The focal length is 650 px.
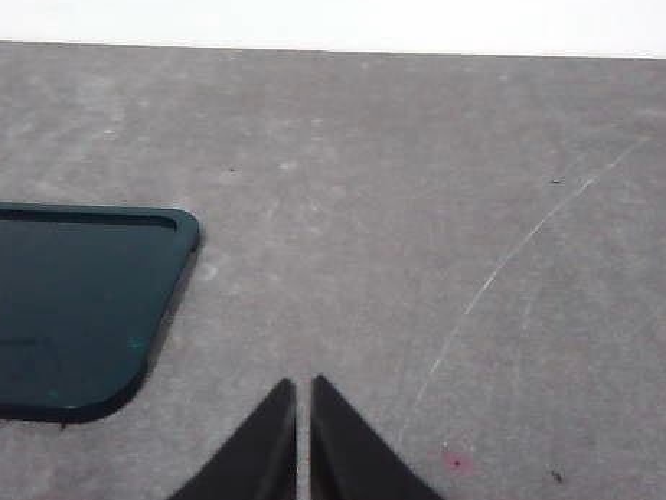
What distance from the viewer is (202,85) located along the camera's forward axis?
593mm

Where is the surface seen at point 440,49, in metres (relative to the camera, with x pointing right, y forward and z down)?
(0.111, 0.680, -0.208)

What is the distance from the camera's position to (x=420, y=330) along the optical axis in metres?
0.318

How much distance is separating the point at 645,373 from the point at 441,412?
3.83 inches

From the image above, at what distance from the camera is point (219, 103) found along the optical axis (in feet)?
1.836

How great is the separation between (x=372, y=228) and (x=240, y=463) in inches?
12.25

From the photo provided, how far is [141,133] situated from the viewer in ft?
1.650

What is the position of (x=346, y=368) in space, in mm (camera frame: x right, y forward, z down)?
(6, 295, 54)

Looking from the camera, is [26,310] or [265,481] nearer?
[265,481]

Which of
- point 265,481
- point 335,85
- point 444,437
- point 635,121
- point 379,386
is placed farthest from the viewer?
point 335,85

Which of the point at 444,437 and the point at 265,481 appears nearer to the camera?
the point at 265,481

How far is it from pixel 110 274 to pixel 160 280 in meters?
0.030

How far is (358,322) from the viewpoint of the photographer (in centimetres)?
32.2

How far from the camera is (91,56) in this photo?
65.5 cm

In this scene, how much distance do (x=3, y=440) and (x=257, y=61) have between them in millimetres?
487

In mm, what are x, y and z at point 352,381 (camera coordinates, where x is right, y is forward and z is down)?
(9, 288, 58)

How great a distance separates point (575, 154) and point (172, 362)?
341 millimetres

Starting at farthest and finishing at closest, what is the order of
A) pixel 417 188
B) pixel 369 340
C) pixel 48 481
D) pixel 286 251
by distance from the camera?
pixel 417 188 > pixel 286 251 > pixel 369 340 > pixel 48 481

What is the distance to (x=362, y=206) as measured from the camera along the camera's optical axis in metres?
0.417

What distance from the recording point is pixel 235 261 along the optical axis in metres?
0.362

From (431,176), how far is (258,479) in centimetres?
38.6

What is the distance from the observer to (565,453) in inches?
10.26

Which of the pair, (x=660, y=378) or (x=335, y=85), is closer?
(x=660, y=378)
